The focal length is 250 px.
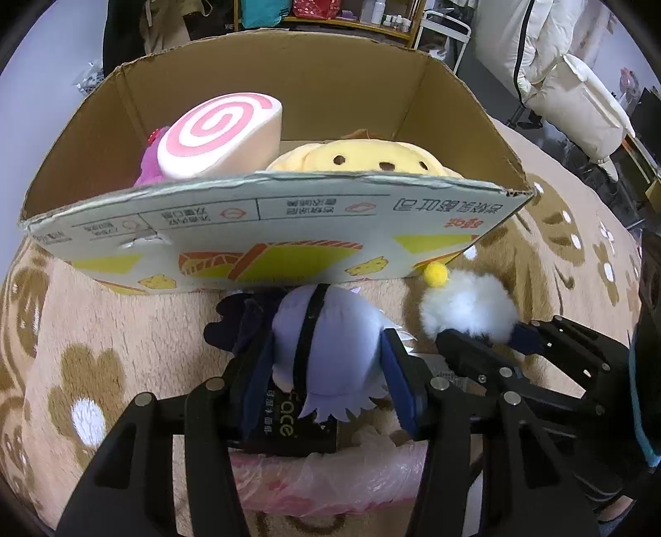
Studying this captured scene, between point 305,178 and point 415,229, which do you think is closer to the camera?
point 305,178

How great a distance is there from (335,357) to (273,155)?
114 millimetres

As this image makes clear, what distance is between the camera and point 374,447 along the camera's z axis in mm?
116

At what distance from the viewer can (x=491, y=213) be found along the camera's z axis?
0.318ft

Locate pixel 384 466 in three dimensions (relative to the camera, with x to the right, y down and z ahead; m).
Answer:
(0.032, 0.108, 0.107)

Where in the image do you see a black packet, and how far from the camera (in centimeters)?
[288,430], 11.6 centimeters

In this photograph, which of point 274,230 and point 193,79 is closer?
point 274,230

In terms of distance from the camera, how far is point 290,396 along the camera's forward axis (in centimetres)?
12.4

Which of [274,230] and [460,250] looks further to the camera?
[460,250]

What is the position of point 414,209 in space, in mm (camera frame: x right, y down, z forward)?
(32, -22, 89)

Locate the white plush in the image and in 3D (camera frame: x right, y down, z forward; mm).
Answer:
(467,305), at (76, 20, 123)

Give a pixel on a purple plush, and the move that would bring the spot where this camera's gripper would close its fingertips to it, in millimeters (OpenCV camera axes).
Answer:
(149, 165), offset (-122, -107, 3)

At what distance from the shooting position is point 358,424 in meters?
0.14

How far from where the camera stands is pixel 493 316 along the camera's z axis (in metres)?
0.12

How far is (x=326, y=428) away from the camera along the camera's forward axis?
0.391 ft

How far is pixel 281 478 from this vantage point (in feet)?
0.32

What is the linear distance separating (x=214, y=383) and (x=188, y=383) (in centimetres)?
8.0

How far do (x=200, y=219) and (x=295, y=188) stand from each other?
34 mm

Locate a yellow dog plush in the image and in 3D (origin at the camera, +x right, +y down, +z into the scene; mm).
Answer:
(359,159), at (17, -56, 121)

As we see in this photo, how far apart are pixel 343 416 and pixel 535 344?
124 mm

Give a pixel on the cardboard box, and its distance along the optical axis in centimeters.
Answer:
[264, 215], 8.1 centimeters

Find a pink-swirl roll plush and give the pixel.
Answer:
(218,132)

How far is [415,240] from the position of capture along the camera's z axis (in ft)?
0.38
